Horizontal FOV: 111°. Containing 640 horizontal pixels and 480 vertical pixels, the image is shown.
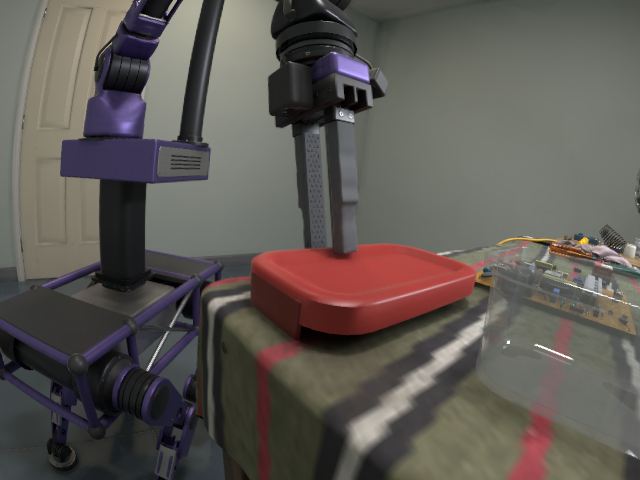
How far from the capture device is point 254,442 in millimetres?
160

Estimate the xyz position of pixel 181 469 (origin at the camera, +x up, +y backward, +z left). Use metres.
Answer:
(-0.658, -0.733, 0.397)

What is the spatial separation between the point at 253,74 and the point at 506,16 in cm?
212.2

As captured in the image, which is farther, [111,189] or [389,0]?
[389,0]

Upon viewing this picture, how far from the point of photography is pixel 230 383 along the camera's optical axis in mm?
177

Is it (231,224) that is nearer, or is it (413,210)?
(231,224)

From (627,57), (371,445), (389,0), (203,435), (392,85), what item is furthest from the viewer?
(392,85)

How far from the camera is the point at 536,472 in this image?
0.250ft

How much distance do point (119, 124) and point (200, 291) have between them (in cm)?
48.3

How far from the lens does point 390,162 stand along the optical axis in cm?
302.4

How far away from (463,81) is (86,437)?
3170 millimetres

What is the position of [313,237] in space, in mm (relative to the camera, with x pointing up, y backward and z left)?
(2, -269, 5)

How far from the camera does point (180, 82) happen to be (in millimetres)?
2020

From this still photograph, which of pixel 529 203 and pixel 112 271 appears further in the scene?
pixel 529 203

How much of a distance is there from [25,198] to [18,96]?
2.184 feet

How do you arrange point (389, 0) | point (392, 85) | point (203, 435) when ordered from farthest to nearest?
point (392, 85)
point (389, 0)
point (203, 435)

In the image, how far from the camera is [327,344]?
0.164 m

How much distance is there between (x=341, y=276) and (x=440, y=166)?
2.681 m

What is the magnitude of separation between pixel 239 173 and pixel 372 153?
1385mm

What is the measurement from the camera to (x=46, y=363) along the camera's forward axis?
0.439 m

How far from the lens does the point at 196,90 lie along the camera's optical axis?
64.1cm

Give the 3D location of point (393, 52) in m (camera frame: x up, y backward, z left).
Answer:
(1.865, -2.879, -0.731)

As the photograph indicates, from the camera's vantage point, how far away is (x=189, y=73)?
2.083 ft
